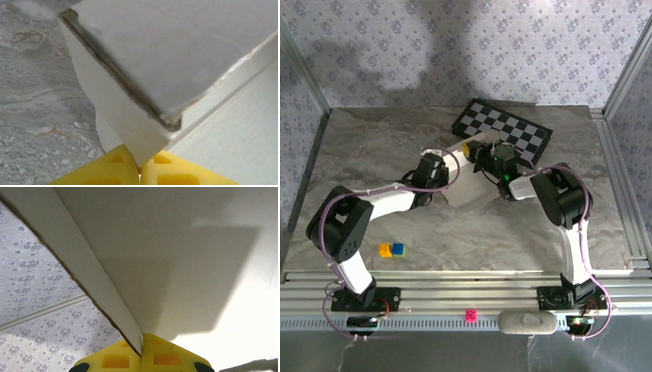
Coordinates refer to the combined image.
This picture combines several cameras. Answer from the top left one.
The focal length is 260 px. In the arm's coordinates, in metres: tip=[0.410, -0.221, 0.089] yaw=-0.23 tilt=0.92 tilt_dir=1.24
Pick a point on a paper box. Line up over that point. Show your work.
Paper box: pixel (198, 3)
Going straight down, the gripper lands at: (137, 162)
Offset right in the picture ≈ 0.009 m
Offset up in the picture ≈ 0.032 m
Picture right, in the arm's axes = (cos(yaw), sin(yaw)) = (cos(-0.23), sin(-0.23)) = (0.974, -0.228)
Picture up, in the arm's axes = (-sin(yaw), cos(yaw)) = (0.228, 0.974)
Move = offset right · picture right + offset up · picture up = 0.009 · (0.974, -0.228) + 0.032 · (0.228, 0.974) = (0.016, 0.029) m
New position = tip + move = (0.410, -0.221) + (0.016, 0.029) = (0.426, -0.192) m
Distance to move = √(0.016² + 0.029²) = 0.033 m
Lined up already (within 0.02 m)? 0.033 ≥ 0.02, so no
